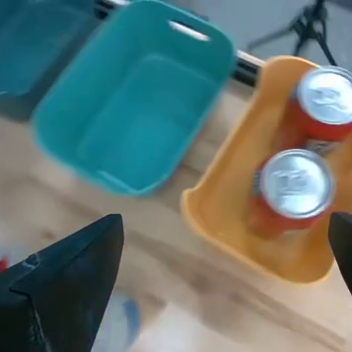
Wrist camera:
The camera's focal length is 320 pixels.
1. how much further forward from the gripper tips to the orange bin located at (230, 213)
9.0 inches
